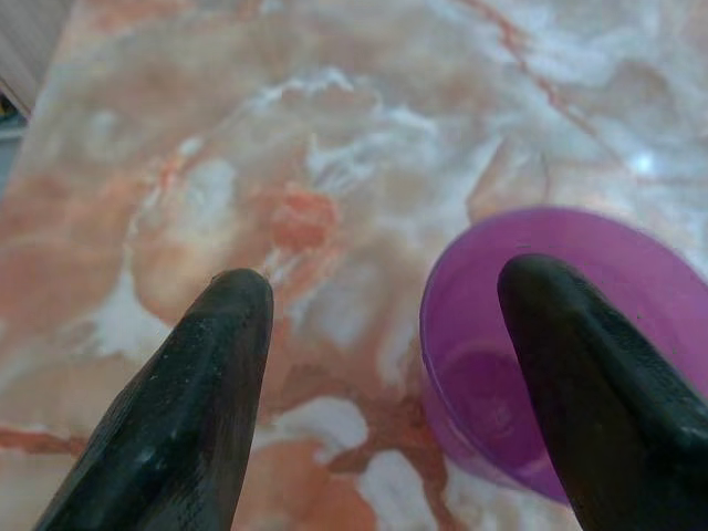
Q1. Quick one: depth of the point at (242, 163) (centimeters)? No need to be exact.
A1. 25

Q2. How far back from the lens is the point at (445, 219) (centimeters)? No need to be exact.
A2. 23

Q3. Tell me the distance from the viewpoint to the point at (224, 211). I need it in centimeters. No need to be exact.
A3. 24

Q4. Find the depth of the point at (108, 191). I need it in centimeters. No need to be exact.
A4. 25

Q5. What depth does the camera see the point at (360, 477) at (centimeters)? No need to be exact.
A5. 17

Q6. Estimate how far the point at (445, 219) lies from the point at (547, 199) in the physical scene. I need it in centimeters. No need to be exact.
A6. 6

Q7. What distance separates the point at (547, 199) from the camera (centimeters)? No need to be exact.
A7. 23

